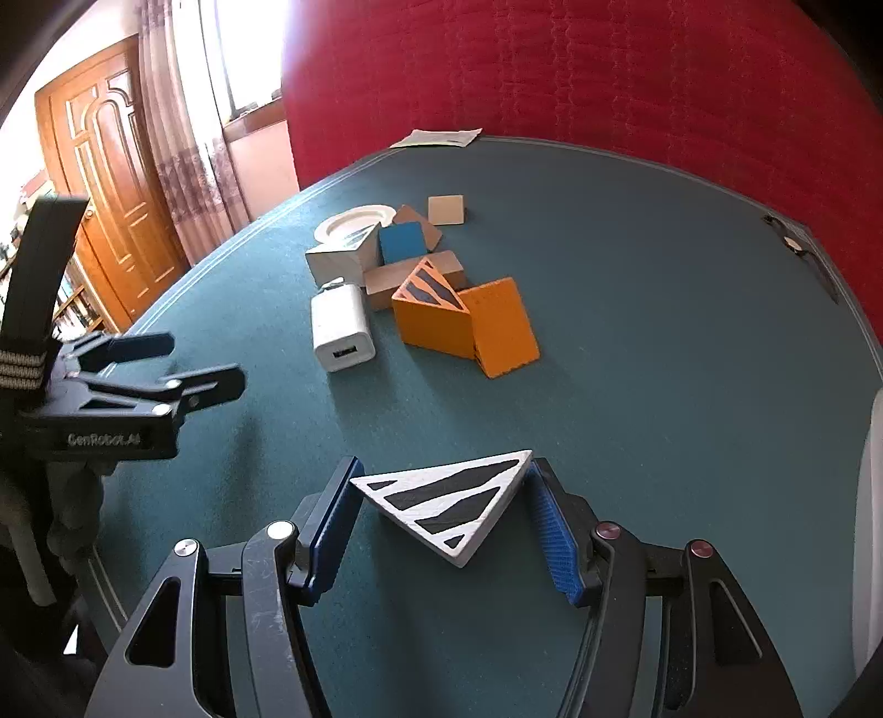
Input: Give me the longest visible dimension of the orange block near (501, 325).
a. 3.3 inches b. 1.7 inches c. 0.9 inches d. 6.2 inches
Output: b
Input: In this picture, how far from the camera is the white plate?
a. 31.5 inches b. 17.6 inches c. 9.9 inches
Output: c
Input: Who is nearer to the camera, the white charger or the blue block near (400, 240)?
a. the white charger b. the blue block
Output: a
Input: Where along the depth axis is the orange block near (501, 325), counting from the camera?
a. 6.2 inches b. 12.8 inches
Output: a
